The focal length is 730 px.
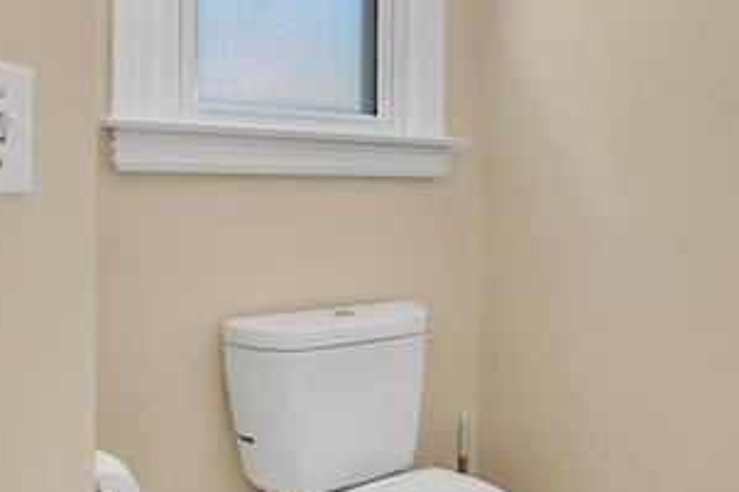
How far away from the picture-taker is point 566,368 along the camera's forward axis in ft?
5.49

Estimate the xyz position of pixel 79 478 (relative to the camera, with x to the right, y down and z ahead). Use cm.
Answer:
(-25, 21, 75)

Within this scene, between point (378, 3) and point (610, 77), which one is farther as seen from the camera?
point (378, 3)

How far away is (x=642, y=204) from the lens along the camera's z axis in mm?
1444

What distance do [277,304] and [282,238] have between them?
0.48 feet

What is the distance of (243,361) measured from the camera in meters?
1.60

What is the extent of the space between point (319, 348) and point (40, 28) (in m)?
0.97

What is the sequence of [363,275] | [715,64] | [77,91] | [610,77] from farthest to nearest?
[363,275] > [610,77] > [715,64] > [77,91]

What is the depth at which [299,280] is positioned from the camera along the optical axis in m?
1.73

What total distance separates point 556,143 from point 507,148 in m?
0.19

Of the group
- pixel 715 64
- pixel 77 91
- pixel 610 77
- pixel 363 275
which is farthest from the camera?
pixel 363 275

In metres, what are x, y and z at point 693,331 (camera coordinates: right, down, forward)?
(0.64, 0.17, 1.35)

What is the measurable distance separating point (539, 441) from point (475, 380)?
0.26 meters

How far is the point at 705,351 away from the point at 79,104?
114 cm

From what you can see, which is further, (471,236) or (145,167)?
(471,236)

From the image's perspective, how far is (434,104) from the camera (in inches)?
72.7

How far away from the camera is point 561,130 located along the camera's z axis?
165 centimetres

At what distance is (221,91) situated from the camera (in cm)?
170

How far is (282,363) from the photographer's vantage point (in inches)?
60.7

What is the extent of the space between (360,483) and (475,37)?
1.14m

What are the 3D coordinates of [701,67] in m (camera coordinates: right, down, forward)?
(0.64, -0.34, 1.29)

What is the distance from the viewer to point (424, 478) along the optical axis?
157 centimetres

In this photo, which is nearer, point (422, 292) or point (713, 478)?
point (713, 478)
